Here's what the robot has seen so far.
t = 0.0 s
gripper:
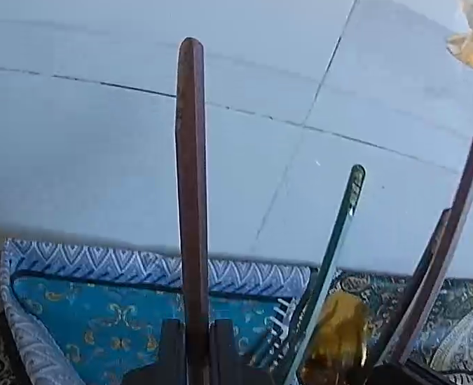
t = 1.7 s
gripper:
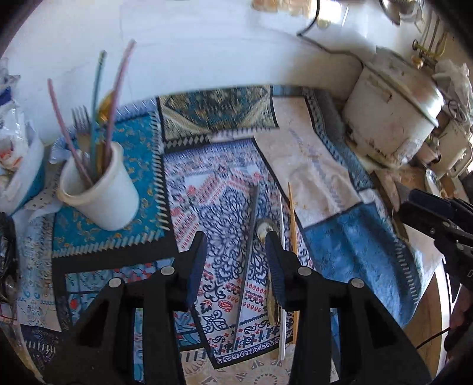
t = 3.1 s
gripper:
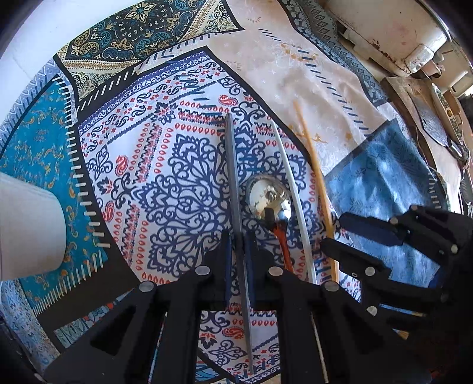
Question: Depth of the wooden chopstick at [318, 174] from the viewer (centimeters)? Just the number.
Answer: 14

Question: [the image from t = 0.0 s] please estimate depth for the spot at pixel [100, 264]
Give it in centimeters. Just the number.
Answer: 29

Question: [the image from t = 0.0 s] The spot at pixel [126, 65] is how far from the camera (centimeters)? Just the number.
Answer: 23

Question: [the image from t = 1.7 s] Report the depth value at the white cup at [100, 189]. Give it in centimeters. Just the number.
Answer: 14

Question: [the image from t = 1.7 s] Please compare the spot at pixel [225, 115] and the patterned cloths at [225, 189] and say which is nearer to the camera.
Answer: patterned cloths at [225, 189]

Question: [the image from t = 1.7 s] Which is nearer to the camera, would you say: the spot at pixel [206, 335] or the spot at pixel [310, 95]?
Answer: spot at pixel [206, 335]

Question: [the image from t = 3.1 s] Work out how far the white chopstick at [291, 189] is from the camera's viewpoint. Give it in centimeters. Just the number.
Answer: 13

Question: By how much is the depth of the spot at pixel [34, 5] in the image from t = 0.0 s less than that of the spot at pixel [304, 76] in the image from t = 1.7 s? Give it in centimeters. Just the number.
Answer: 15

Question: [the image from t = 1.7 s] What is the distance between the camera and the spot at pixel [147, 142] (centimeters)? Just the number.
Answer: 31

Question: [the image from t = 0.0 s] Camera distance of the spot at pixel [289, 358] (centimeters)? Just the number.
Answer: 18

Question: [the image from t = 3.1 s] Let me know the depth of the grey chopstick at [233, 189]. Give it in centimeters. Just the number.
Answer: 13

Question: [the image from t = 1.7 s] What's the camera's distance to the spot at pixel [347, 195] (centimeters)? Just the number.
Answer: 29

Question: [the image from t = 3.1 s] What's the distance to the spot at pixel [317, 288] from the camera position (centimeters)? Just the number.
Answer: 7

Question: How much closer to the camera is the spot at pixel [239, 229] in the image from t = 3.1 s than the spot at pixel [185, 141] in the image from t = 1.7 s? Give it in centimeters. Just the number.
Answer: 19

